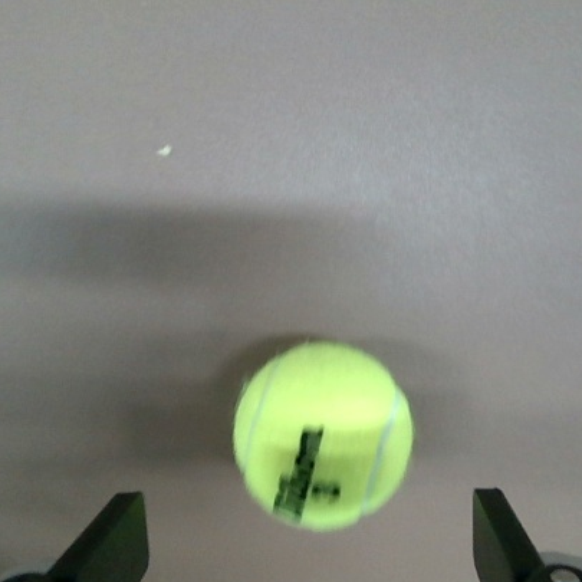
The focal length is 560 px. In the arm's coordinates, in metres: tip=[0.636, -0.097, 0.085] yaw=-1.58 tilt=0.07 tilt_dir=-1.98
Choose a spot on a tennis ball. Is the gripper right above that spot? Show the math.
Tennis ball: at (322, 441)
Where the gripper would land: (309, 463)
Error right in the image ≈ 0.004 m
Error up in the image ≈ 0.007 m
Image right, in the arm's axes = (cos(yaw), sin(yaw)) = (cos(-1.58), sin(-1.58)) = (-0.009, -1.000)
Image up, in the arm's axes = (-sin(yaw), cos(yaw)) = (1.000, -0.009)
Move = error right × image right + error up × image up = 0.004 × (-0.009, -1.000) + 0.007 × (1.000, -0.009) = (0.007, -0.004) m
New position = tip + move = (0.636, -0.097) + (0.007, -0.004) = (0.643, -0.101) m
Distance to move = √(0.007² + (-0.004)²) = 0.008 m
Lined up (within 0.02 m)? 0.008 < 0.02, so yes
